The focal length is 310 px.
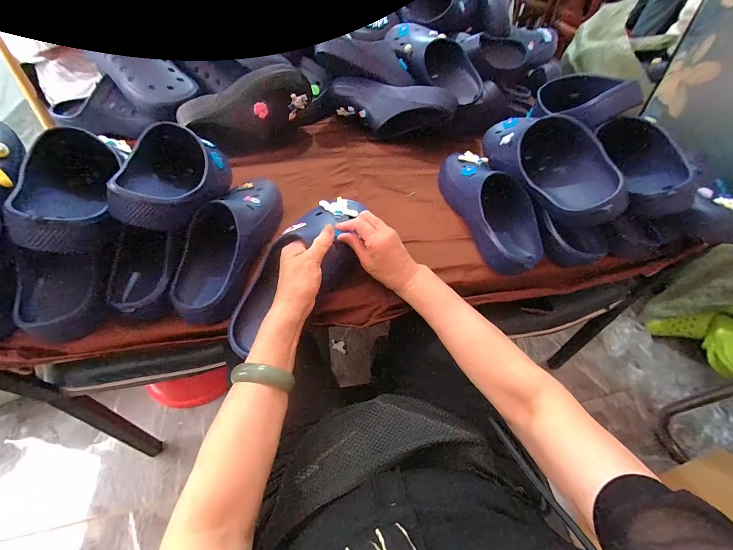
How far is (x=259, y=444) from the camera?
294mm

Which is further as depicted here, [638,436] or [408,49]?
[638,436]

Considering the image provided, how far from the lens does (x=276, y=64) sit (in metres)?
0.645

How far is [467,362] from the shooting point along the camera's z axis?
0.375 metres

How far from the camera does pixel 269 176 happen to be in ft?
1.948

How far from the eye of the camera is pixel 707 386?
1011 millimetres

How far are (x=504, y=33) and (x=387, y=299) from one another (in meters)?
0.921

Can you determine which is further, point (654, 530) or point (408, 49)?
point (408, 49)

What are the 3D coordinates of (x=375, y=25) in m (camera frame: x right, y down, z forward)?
(0.023, -0.635, 0.789)

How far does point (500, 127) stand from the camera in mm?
596

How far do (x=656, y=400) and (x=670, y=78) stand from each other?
91.6 cm

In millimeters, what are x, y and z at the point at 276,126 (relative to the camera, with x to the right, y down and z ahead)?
(-201, -332, 692)

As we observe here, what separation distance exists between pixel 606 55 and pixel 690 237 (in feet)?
2.547

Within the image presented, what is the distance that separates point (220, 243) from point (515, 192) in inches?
18.91

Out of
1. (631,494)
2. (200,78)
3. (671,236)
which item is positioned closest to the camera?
(631,494)

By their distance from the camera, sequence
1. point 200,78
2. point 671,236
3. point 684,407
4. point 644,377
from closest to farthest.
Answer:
point 671,236 → point 200,78 → point 684,407 → point 644,377

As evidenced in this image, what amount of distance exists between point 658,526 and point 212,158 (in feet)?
2.004

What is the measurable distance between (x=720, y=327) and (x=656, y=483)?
1.262m

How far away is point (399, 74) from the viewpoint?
678 mm

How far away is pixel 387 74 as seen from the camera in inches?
26.44

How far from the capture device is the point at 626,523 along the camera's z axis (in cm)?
21.1

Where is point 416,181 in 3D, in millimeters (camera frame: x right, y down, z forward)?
(99, -187, 618)

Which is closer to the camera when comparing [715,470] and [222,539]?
[222,539]
